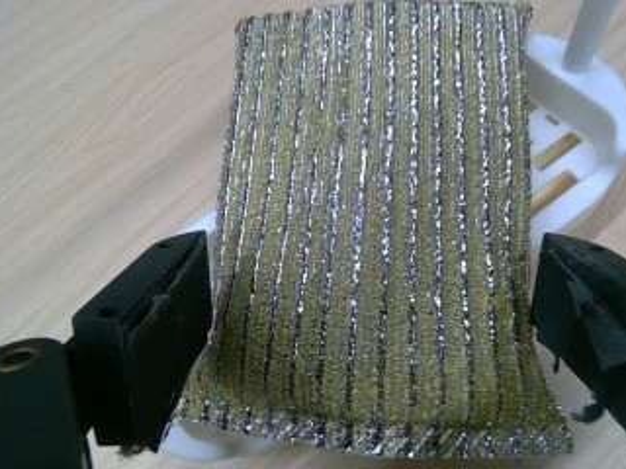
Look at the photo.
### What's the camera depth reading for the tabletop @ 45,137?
Approximately 20.5 centimetres.

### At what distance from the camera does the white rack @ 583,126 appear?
12.3 centimetres or so.

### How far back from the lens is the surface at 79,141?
I'd estimate 19.9 centimetres.

